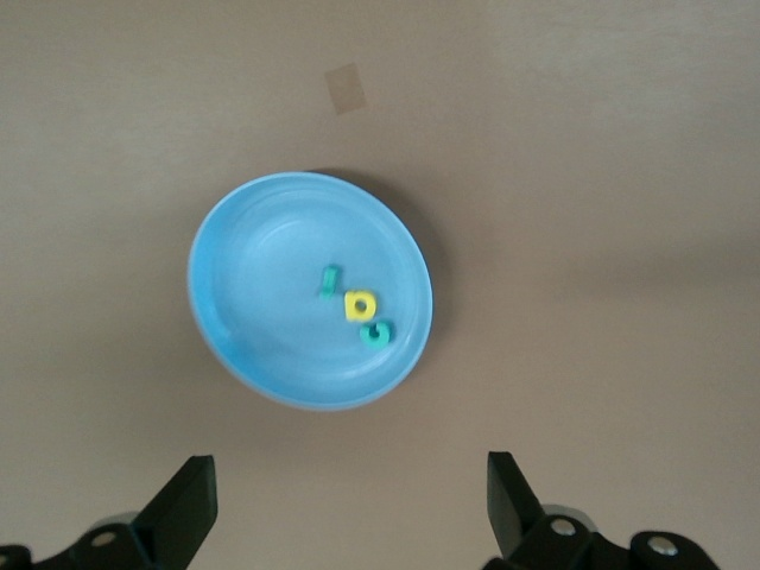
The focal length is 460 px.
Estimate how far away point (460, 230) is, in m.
0.344
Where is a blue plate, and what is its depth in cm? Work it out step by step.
Position in the image: (265, 246)
Edge pixels: (221, 201), (400, 381)
Span in pixels = √((400 − 221)² + (381 − 201)²) = 254 px
Actual span ≈ 19.5 cm
Depth = focal length × actual span ÷ span in pixels = 460 × 19.5 ÷ 254 = 35.3 cm
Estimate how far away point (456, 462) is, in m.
0.419
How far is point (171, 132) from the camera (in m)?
0.351
